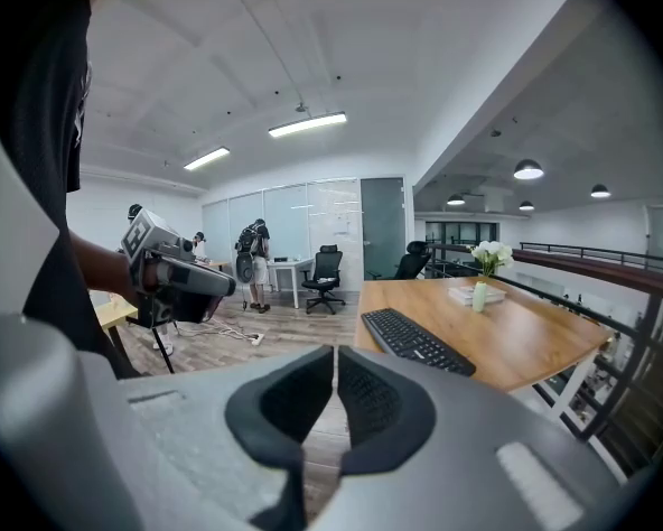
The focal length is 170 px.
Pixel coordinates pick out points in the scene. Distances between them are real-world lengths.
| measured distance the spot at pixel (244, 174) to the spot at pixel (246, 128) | 1.27 m |
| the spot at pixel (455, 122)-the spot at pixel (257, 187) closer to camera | The spot at pixel (455, 122) |
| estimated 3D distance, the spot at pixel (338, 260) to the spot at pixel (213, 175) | 4.13 m |
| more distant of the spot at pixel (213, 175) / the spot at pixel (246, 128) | The spot at pixel (213, 175) |
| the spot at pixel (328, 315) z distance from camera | 2.47 m |
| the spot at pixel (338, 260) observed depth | 2.90 m |
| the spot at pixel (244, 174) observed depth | 3.55 m |
